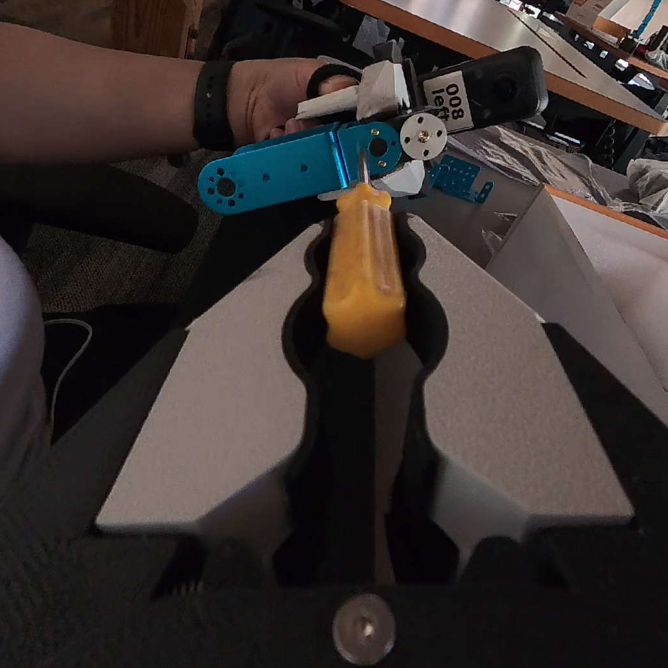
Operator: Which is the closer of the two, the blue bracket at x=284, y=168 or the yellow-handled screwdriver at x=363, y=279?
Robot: The yellow-handled screwdriver is in front.
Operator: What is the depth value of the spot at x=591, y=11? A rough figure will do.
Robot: Close to 290 centimetres.
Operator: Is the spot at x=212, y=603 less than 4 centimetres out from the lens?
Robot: nope
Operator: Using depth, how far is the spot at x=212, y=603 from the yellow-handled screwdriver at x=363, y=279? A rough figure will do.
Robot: That's roughly 6 centimetres.
